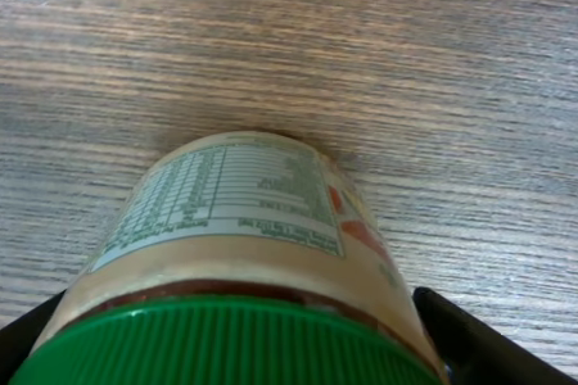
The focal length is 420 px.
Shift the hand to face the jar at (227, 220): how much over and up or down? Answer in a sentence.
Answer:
Lining the jaws up with the jar at (227, 220) requires a translation of 0.3 centimetres left and 3.3 centimetres up.
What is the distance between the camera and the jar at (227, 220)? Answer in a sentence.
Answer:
The distance from the camera to the jar at (227, 220) comes out to 6.9 centimetres.
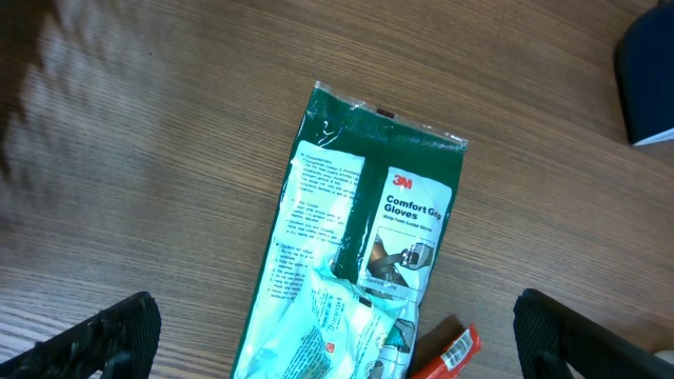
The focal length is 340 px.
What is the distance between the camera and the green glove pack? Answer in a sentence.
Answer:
The distance from the camera to the green glove pack comes out to 25.5 centimetres.
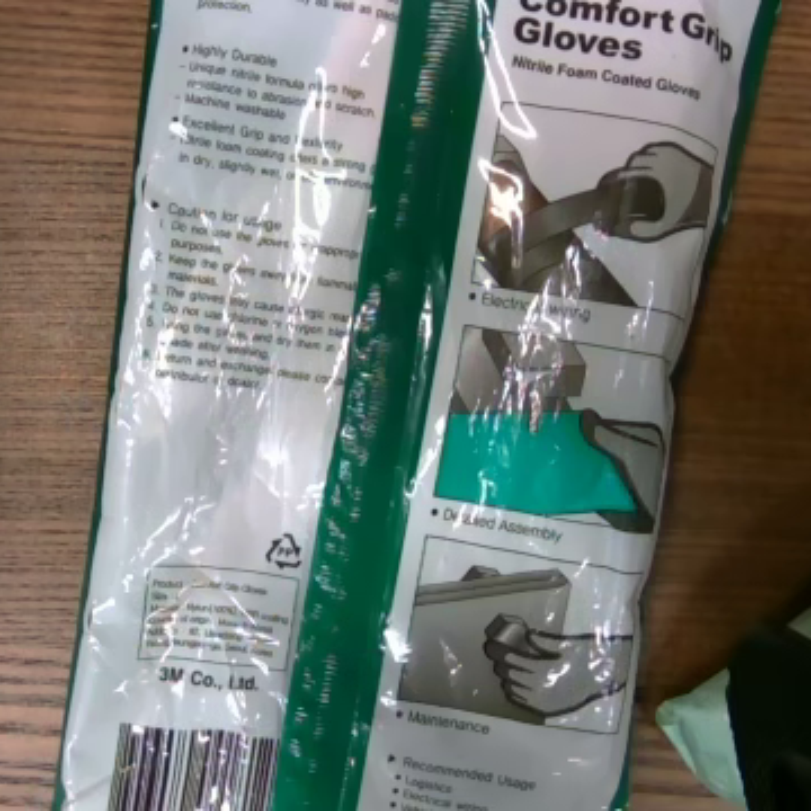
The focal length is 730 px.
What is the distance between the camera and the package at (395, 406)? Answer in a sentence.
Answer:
The distance from the camera to the package at (395, 406) comes out to 16.1 centimetres.
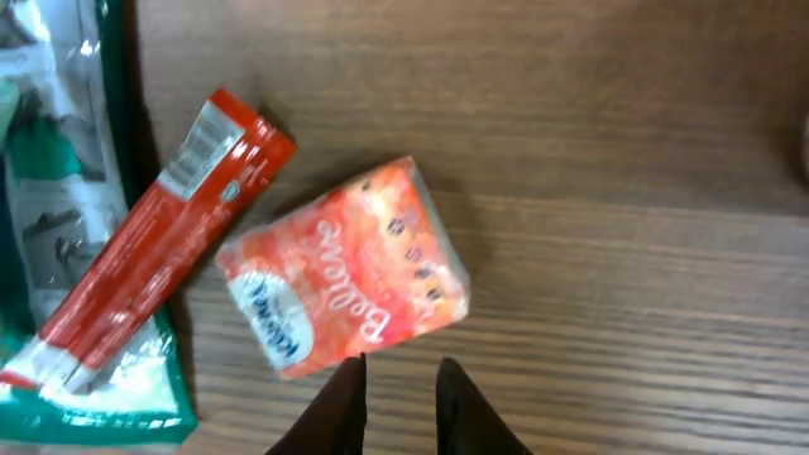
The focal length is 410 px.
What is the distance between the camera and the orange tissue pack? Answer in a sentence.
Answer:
The distance from the camera to the orange tissue pack comes out to 12.5 centimetres.
